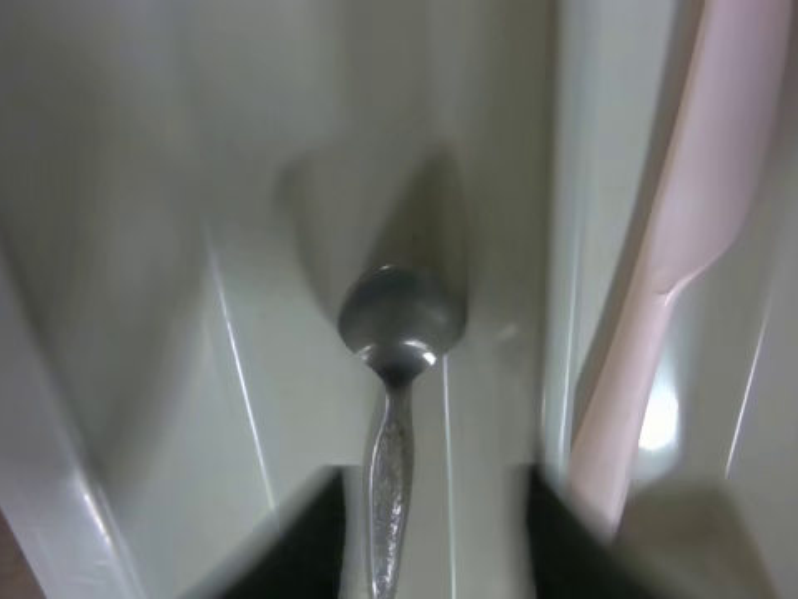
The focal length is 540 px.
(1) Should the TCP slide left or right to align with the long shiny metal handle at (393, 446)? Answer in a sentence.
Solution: Compared with the jaws, the long shiny metal handle at (393, 446) is off to the left.
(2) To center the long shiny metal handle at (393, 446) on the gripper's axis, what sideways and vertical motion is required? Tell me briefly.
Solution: Move the gripper 0.012 meters left and 0.028 meters down.
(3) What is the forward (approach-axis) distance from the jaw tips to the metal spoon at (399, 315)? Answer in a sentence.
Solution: Looking down the gripper's axis, the fingertips are behind the metal spoon at (399, 315) by 0.037 meters.
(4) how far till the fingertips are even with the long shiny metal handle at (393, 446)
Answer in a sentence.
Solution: The long shiny metal handle at (393, 446) lies ahead of the gripper tips, along the gripper axis, by 0.044 meters.
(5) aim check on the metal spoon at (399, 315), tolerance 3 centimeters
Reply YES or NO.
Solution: YES.
